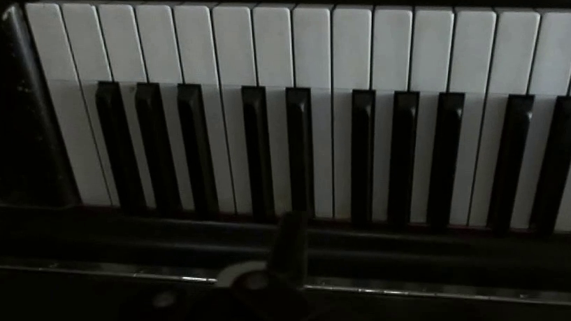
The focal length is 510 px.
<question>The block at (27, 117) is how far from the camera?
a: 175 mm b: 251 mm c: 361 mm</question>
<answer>c</answer>
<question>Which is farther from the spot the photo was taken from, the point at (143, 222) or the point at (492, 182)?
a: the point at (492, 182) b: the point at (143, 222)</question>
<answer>b</answer>
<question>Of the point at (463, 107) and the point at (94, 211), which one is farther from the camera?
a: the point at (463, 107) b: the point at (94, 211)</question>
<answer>b</answer>
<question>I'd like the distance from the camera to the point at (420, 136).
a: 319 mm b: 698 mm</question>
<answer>a</answer>
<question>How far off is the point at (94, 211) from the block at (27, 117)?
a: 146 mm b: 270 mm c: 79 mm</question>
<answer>c</answer>
